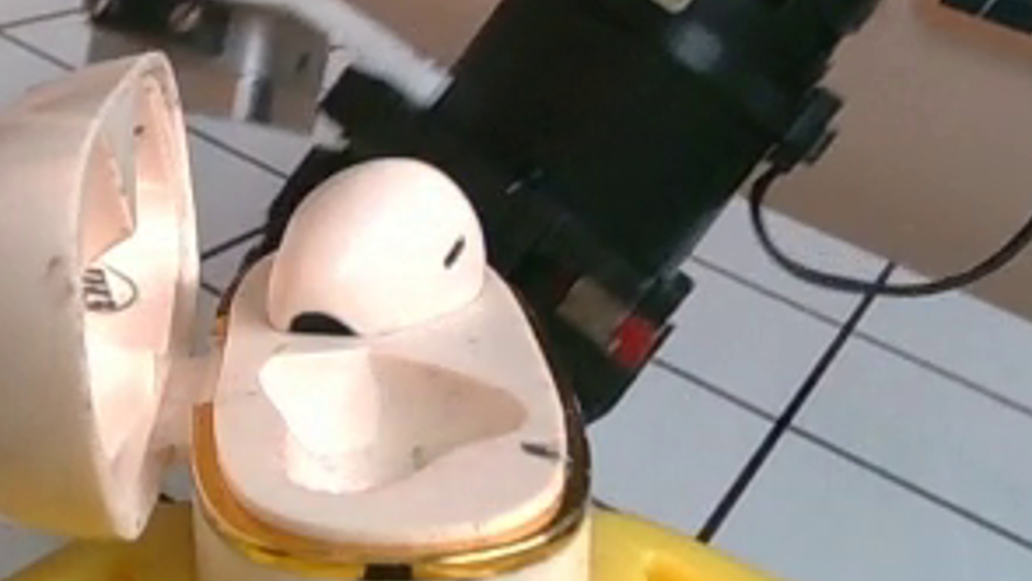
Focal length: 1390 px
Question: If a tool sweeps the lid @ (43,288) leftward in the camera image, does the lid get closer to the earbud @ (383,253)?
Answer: no

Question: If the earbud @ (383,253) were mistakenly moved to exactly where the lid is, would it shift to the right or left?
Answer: left

